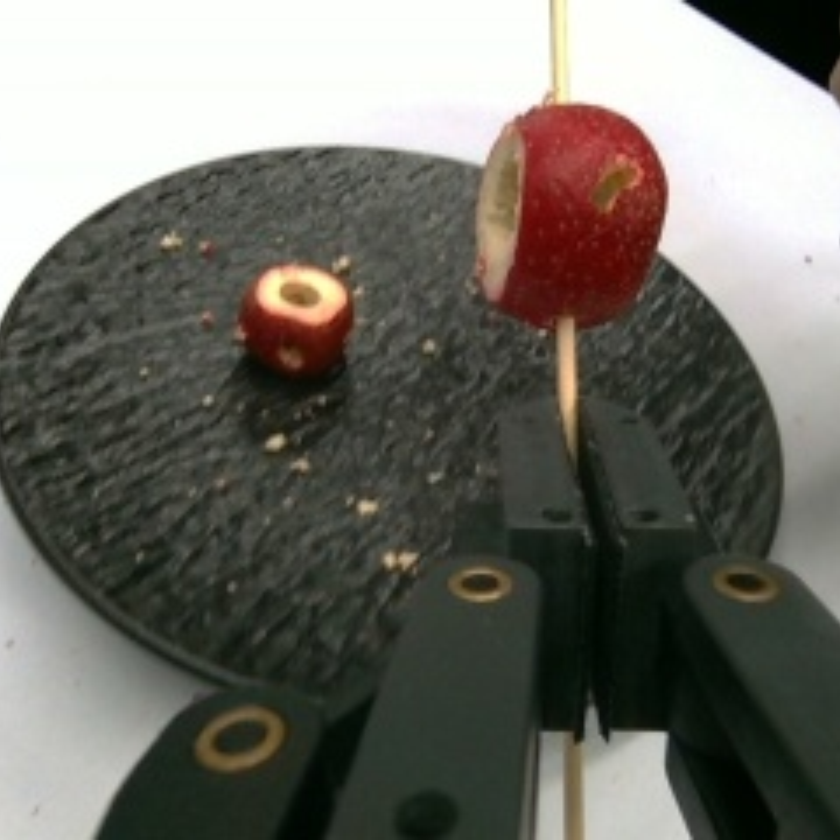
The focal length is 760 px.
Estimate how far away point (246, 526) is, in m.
0.17
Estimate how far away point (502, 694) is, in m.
0.06
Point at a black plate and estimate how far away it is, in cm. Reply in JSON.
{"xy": [218, 544], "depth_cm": 16.5}
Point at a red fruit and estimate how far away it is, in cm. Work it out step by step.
Pixel: (568, 215)
Opposite edges: (572, 106), (572, 316)
Apparent size = 316 - 106 = 210 px
True size ~ 2.6 cm
Depth = focal length * true size / apparent size = 760 * 2.6 / 210 = 9.4 cm
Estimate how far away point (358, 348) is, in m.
0.23
